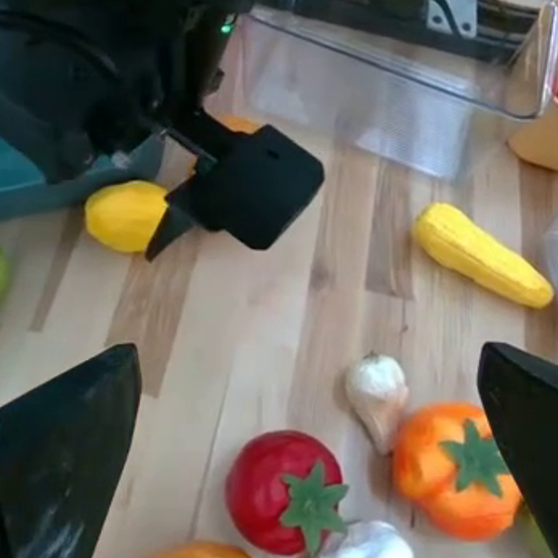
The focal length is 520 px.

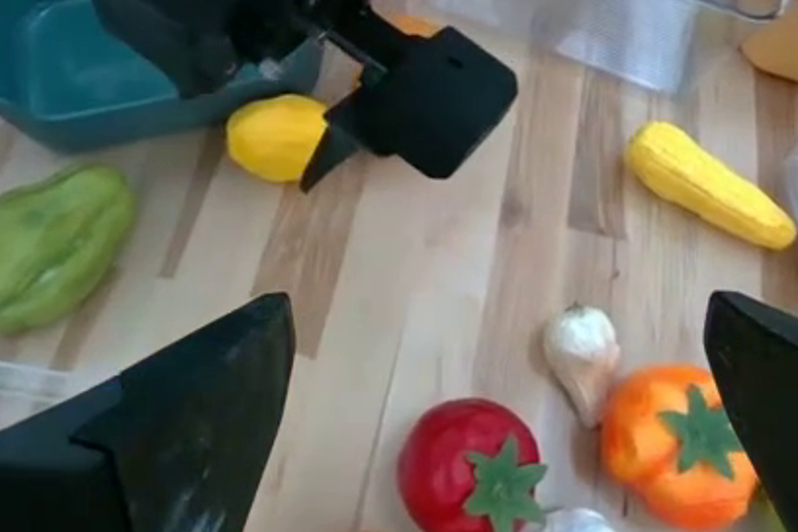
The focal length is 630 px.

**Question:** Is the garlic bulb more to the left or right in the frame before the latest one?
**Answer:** Right

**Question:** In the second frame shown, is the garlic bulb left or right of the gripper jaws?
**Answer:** Right

